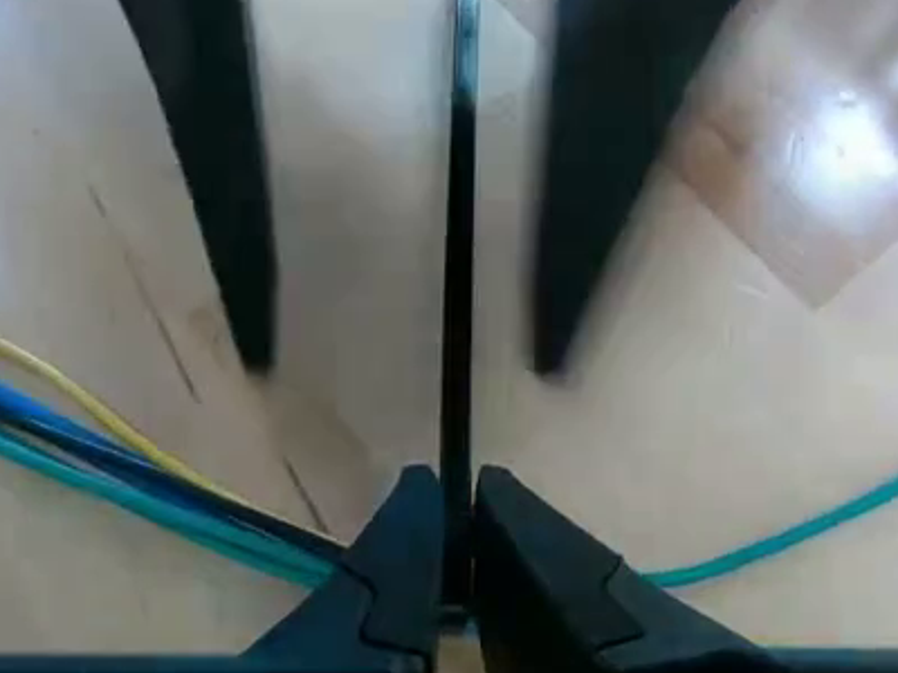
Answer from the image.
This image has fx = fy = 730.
> How far is it, along the gripper's heading, from the fingertips to the ziptie seen at (461, 252) (centimeters)? Format: JSON
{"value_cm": 3.9}
> Is my end effector aligned on the ziptie seen at (461, 252) inside 5 cm? Format: JSON
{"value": true}
